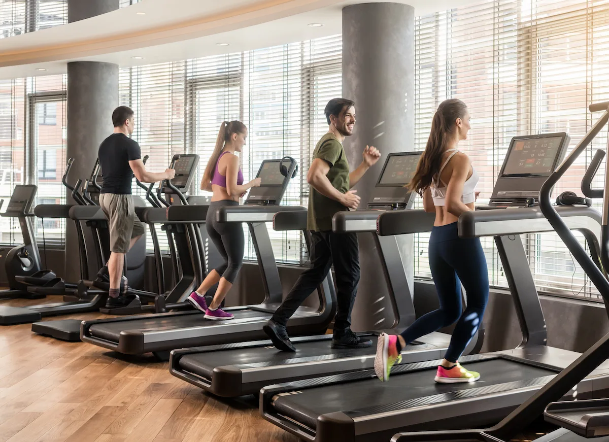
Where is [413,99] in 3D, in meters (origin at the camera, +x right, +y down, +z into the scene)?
(0.84, -0.93, 5.06)

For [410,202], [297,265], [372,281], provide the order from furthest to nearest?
[297,265], [372,281], [410,202]

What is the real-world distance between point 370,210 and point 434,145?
2.90 feet

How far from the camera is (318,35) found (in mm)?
5906

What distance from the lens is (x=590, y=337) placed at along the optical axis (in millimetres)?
4051

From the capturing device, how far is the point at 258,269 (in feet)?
21.3

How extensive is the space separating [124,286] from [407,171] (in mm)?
3109

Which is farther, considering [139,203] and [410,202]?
[139,203]

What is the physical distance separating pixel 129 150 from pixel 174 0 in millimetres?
1299

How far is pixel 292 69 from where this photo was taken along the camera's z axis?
662 centimetres

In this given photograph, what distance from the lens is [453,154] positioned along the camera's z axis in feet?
9.96

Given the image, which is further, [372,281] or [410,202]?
[372,281]

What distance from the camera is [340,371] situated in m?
3.65

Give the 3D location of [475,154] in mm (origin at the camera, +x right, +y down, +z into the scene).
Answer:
(1326, -519, 5094)

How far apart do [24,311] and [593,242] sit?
4.87 meters

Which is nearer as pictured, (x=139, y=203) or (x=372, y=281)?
(x=372, y=281)

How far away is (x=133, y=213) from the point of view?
5.85 metres

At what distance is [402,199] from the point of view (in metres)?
4.16

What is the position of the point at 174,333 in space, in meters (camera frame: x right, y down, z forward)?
(-0.88, 0.76, 4.44)

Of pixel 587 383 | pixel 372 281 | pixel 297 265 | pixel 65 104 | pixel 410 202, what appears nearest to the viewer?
pixel 587 383

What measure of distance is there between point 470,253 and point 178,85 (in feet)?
18.0

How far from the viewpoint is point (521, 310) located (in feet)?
12.2

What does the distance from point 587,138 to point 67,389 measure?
3112 millimetres
